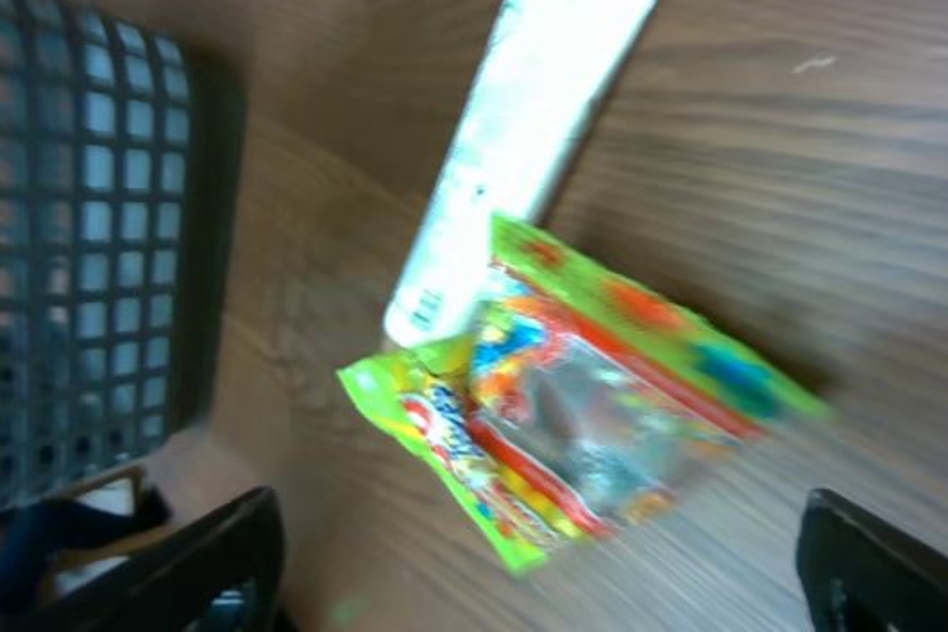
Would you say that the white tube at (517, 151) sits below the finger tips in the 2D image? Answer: nope
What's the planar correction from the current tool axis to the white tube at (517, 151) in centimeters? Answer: left: 1.1 cm, up: 2.6 cm
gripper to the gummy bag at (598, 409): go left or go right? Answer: right
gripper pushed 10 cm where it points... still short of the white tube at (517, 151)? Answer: yep
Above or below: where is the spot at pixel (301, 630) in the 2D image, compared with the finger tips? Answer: below
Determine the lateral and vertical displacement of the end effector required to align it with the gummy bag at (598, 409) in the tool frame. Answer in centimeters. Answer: right: 2.2 cm, down: 5.9 cm
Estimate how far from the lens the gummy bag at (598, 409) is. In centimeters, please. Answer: 22.6 cm
